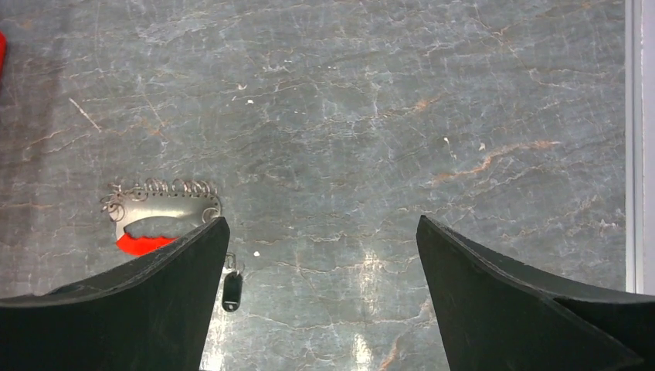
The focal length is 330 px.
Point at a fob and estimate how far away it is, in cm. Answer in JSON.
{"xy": [232, 284], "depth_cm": 42.2}
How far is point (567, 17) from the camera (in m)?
0.46
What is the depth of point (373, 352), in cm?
41.0
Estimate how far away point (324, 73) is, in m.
0.46
